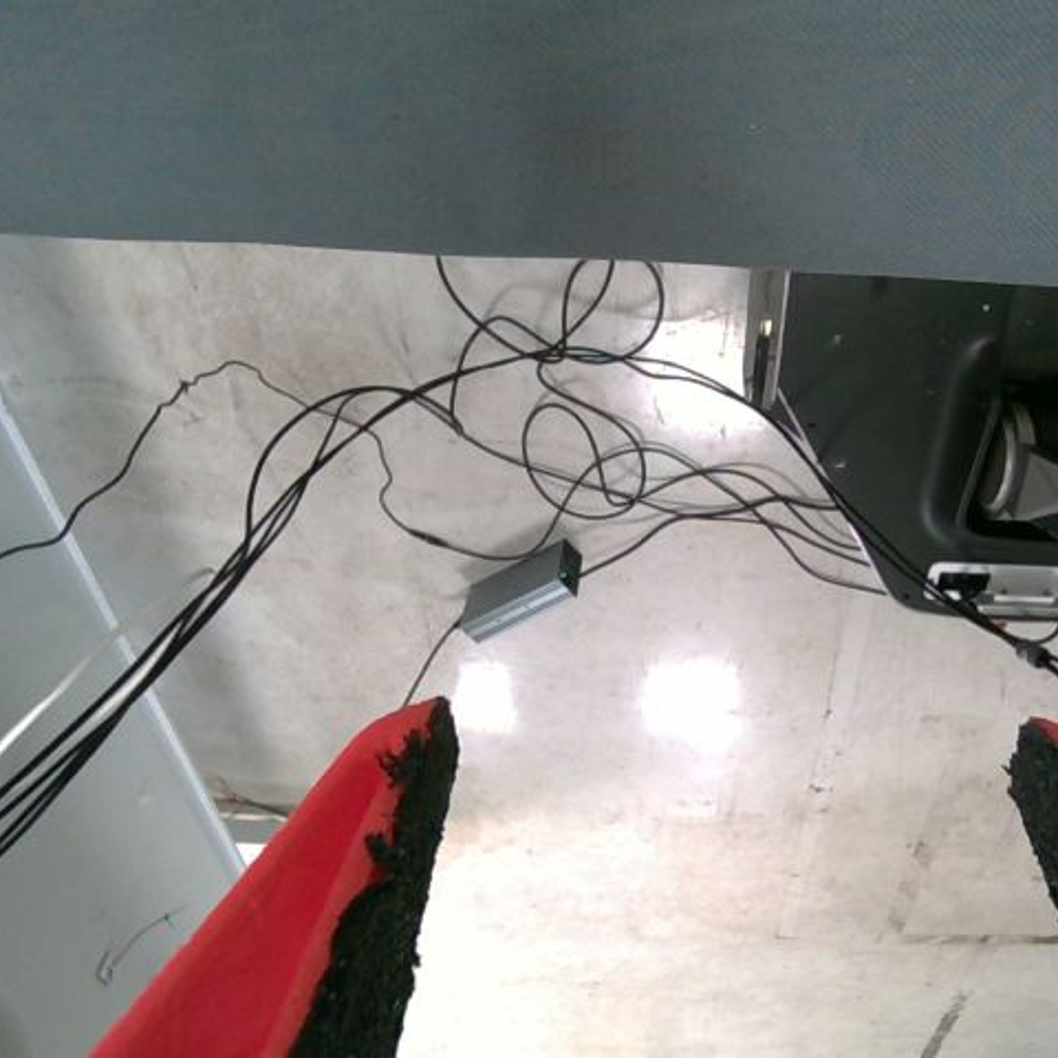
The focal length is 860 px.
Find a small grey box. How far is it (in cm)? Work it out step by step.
Location: (545, 578)
Opposite edges: (461, 621), (581, 561)
Size in the image = √((581 − 461)² + (621 − 561)²) = 134 px
Actual size ≈ 21.7 cm
Distance from the camera = focal length × actual size ÷ size in the image = 860 × 21.7 ÷ 134 = 139.3 cm
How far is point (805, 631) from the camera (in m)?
1.53
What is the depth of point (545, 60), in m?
0.17
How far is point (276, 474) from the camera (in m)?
1.32
